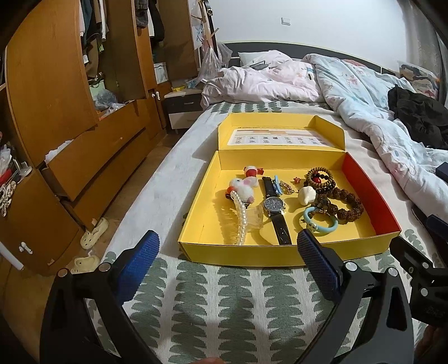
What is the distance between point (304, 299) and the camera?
0.18 metres

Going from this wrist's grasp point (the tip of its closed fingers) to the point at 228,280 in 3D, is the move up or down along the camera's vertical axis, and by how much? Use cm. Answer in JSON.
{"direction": "down", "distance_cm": 10.5}

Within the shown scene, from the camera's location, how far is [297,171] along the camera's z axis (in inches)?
15.16

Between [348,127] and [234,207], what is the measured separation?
642 mm

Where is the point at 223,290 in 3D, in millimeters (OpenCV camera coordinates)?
(-2, 150, 206)

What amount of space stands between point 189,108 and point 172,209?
1371 mm

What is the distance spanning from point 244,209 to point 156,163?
1195mm

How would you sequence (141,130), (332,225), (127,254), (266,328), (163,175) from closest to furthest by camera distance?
(127,254), (266,328), (332,225), (163,175), (141,130)

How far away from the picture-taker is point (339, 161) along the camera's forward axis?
36.0 centimetres

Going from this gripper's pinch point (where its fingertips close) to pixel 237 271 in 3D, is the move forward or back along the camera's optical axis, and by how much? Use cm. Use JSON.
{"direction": "forward", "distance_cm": 9.6}

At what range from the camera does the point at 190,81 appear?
149.0cm

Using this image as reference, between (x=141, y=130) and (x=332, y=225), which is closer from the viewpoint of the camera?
(x=332, y=225)

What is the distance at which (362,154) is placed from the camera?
41.3 cm

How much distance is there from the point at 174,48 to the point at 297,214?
1.90 m

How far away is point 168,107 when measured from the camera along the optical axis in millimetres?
1508

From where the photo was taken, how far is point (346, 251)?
0.586 ft

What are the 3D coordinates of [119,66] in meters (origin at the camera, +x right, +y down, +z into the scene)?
(-0.705, -0.772, 0.798)

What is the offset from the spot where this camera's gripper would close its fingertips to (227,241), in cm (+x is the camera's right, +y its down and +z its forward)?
(0.5, 6.0, 13.3)

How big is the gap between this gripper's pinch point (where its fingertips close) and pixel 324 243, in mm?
135

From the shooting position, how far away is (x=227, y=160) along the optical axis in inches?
16.24

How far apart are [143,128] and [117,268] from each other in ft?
4.21

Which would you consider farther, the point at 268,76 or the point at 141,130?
the point at 141,130

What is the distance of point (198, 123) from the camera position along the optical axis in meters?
0.73

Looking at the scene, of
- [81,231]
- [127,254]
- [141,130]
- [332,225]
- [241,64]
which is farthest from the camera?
[241,64]

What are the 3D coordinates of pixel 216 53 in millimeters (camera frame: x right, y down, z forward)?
(-72, -1053, 1130)

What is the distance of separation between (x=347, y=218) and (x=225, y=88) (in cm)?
89.4

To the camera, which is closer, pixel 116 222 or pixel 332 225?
pixel 332 225
